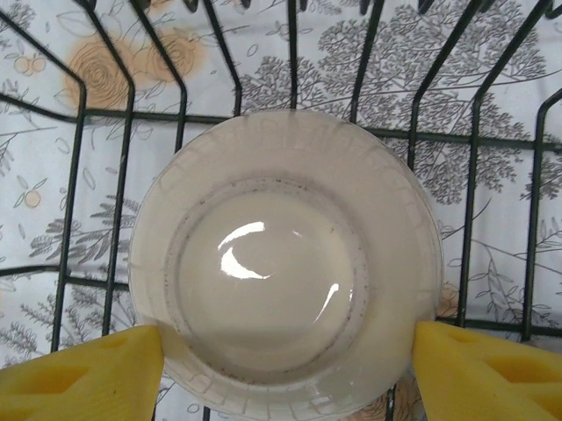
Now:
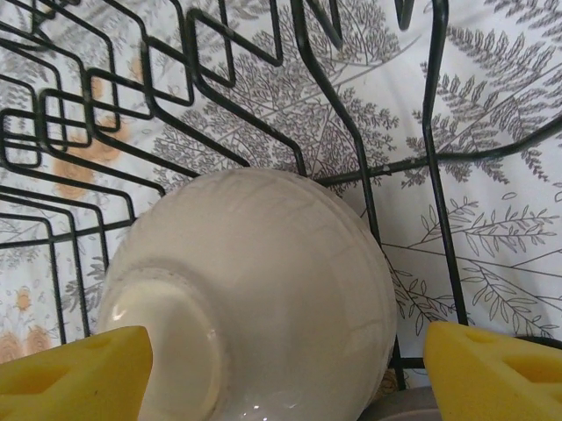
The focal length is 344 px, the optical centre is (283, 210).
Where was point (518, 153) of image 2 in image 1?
out of view
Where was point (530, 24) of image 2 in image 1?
out of view
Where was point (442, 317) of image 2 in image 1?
[533, 324]
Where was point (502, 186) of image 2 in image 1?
out of view
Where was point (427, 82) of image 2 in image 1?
out of view
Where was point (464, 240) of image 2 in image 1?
out of view
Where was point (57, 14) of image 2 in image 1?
out of view
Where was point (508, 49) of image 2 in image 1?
out of view
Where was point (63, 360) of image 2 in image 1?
on the gripper
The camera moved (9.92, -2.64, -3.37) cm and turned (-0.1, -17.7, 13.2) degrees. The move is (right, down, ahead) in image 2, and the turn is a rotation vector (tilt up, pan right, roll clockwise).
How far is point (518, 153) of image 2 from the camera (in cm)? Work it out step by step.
Match in image 1: out of view, so can't triangulate
Depth ≈ 13.5 cm
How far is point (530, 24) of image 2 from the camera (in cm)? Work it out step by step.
Match in image 1: out of view, so can't triangulate
Depth ≈ 13.4 cm
